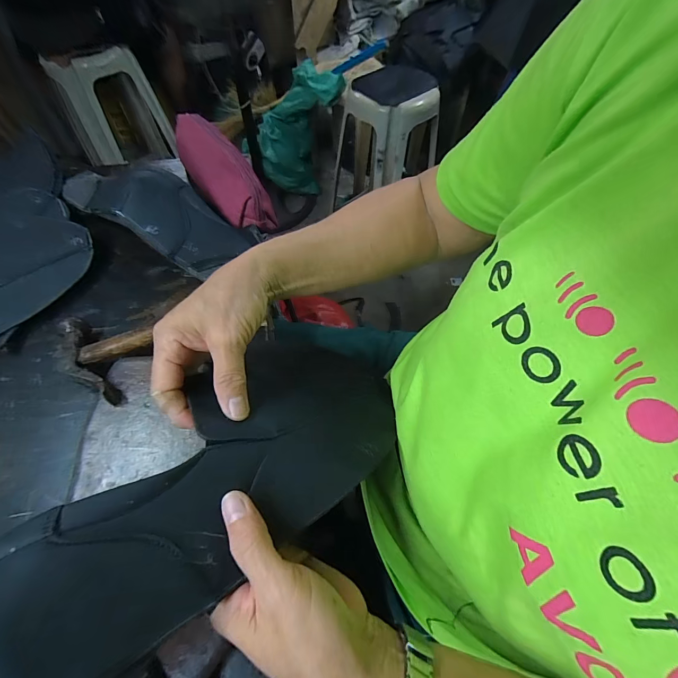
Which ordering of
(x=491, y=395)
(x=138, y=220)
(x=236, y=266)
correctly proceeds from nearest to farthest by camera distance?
(x=491, y=395), (x=236, y=266), (x=138, y=220)

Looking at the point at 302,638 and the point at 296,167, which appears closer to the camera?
the point at 302,638

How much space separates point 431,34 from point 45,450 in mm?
1600

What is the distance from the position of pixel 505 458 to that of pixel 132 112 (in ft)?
7.211

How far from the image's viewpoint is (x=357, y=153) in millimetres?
1349

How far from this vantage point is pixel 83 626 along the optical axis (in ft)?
0.473

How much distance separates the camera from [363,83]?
1018 millimetres

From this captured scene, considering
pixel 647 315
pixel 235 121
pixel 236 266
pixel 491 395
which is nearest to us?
pixel 647 315

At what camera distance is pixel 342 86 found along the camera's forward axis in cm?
116.3

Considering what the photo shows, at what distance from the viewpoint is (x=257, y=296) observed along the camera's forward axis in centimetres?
25.3

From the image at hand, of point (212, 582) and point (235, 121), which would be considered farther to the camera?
point (235, 121)

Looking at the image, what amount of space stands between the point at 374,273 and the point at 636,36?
21.3cm

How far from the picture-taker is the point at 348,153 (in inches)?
72.60

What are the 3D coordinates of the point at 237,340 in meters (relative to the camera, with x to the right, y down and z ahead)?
(-0.072, 0.001, 0.244)

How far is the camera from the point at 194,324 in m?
0.239

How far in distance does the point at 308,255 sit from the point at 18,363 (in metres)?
0.326

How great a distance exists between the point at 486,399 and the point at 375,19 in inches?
71.51

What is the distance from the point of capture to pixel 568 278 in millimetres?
168

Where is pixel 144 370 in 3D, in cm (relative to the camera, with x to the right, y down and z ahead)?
(-19.0, 3.0, 33.3)

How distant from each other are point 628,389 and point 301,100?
1.432 m

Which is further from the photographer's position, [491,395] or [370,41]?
[370,41]

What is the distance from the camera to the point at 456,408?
0.747 ft

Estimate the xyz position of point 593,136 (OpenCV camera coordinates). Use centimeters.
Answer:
(12.0, -9.6, 16.2)
